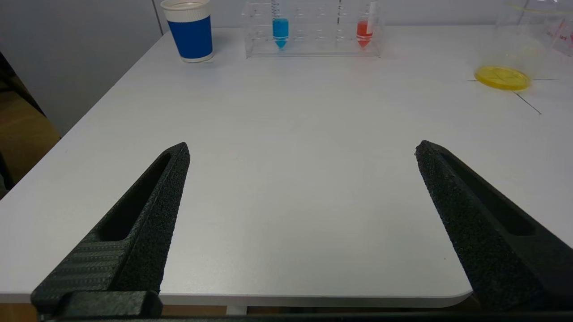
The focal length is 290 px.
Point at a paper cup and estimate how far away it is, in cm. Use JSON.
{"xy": [198, 45], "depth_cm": 48.5}
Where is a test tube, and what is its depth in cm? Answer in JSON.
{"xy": [279, 20], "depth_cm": 49.2}
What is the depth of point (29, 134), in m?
1.594
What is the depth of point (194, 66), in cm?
49.5
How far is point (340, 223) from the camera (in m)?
0.248
